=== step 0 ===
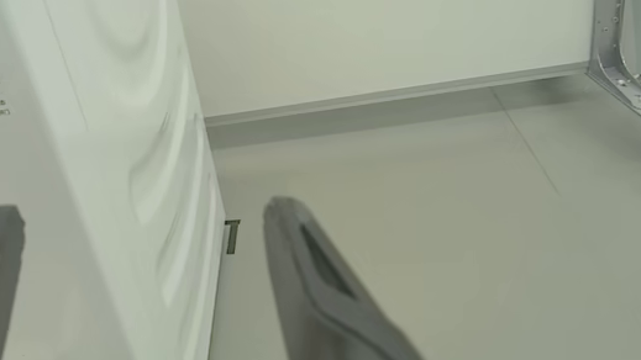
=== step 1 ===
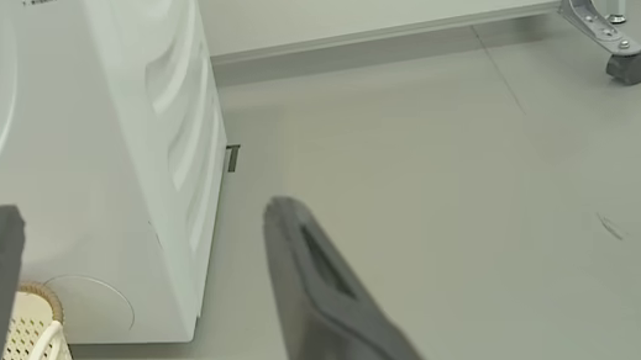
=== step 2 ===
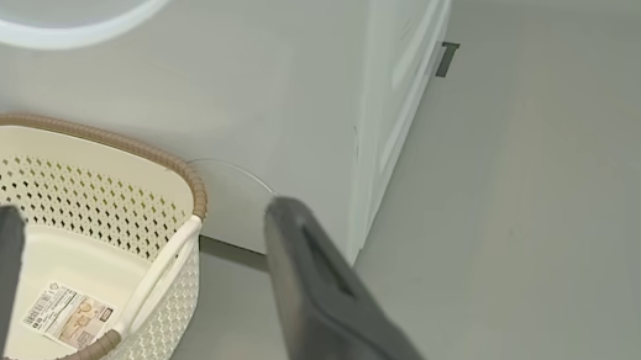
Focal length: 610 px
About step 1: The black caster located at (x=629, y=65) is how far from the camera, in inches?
41.5 inches
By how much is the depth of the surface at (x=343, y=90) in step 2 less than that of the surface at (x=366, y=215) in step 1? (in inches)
17.7 inches
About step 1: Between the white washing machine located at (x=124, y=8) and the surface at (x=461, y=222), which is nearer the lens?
the white washing machine located at (x=124, y=8)
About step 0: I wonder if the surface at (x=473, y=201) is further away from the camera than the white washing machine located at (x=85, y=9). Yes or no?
yes
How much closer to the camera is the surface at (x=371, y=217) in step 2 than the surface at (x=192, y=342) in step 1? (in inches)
5.3 inches
